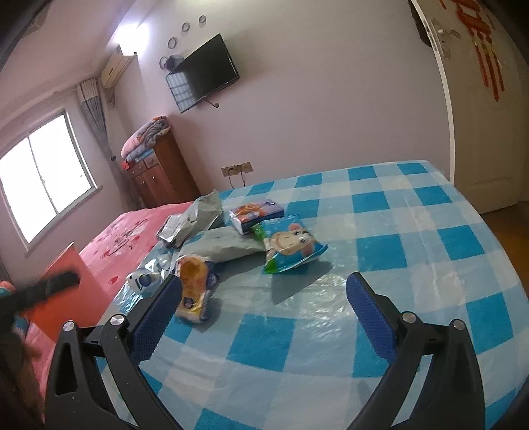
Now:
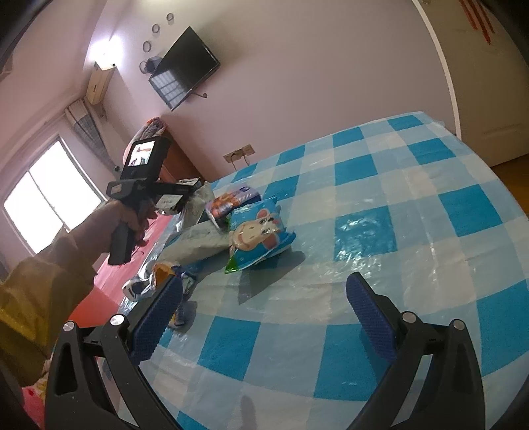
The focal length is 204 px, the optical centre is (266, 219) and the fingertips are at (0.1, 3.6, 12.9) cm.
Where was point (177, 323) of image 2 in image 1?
[202, 317]
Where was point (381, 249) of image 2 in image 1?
[395, 265]
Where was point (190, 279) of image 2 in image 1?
[214, 277]
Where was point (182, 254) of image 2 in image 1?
[210, 252]
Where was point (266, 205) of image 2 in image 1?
[296, 221]
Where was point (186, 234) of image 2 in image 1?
[209, 234]
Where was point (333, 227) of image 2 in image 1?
[355, 246]
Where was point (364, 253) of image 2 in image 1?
[382, 267]
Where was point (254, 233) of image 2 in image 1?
[291, 241]
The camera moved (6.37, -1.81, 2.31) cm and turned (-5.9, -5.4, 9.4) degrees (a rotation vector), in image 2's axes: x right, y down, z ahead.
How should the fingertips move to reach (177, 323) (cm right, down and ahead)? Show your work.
Match in image 1: (202, 317)
Lens distortion: too large to triangulate
Depth ≈ 18.9 cm
Right of the camera ≈ -9.9 cm
Down from the camera ≈ 11.5 cm
From the fingertips = (right, down, depth) − fingertips = (-9.9, 11.5, 18.9) − (0.1, 3.6, 12.9) = (-10.0, 7.9, 6.0) cm
Between the fingers? no
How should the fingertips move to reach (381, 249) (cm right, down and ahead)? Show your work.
Match in image 1: (395, 265)
Lens distortion: too large to triangulate
Depth ≈ 14.8 cm
Right of the camera ≈ 9.5 cm
Down from the camera ≈ 2.5 cm
From the fingertips = (right, down, depth) − fingertips = (9.5, 2.5, 14.8) − (0.1, 3.6, 12.9) = (9.4, -1.1, 1.9) cm
Between the fingers? no
